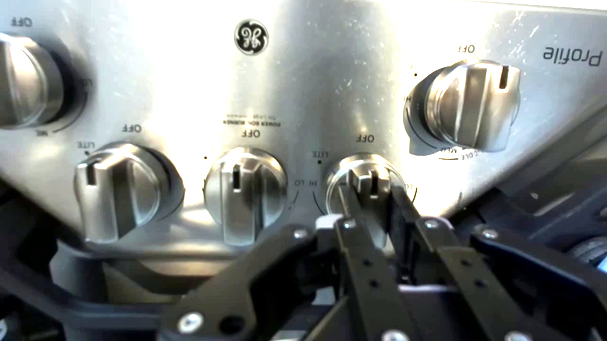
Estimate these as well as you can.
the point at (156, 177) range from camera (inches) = 7
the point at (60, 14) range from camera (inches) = 6
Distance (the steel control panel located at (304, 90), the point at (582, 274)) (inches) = 5
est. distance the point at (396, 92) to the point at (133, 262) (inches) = 8
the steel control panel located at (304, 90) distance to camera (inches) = 7
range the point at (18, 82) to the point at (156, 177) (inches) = 3
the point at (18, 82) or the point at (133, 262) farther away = point at (133, 262)
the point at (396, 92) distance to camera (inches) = 7
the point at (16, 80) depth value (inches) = 6
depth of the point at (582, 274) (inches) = 4
